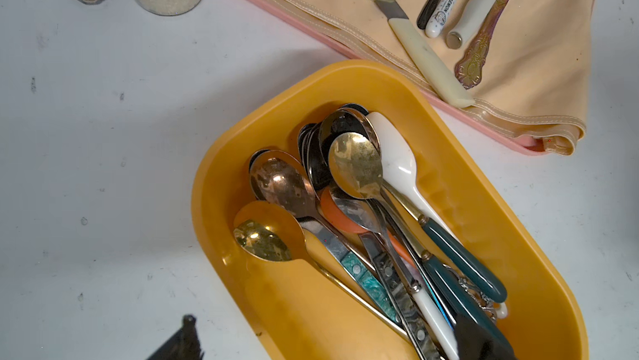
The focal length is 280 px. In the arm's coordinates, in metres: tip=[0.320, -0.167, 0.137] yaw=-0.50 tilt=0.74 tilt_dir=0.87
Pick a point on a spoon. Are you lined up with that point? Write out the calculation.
Spoon: at (267, 233)
Going straight down, the gripper lands at: (298, 288)
Gap right in the image ≈ -0.024 m
Gap up in the image ≈ 0.037 m
Image right, in the arm's axes = (cos(yaw), sin(yaw)) = (cos(-0.50), sin(-0.50)) = (0.878, -0.479)
Image up, in the arm's axes = (-sin(yaw), cos(yaw)) = (0.479, 0.878)
Move = gap right × image right + gap up × image up = -0.024 × (0.878, -0.479) + 0.037 × (0.479, 0.878) = (-0.003, 0.044) m
New position = tip + move = (0.320, -0.167) + (-0.003, 0.044) = (0.317, -0.123) m
Length of the move = √((-0.003)² + 0.044²) = 0.044 m
Lined up (within 0.02 m)? 0.044 ≥ 0.02, so no
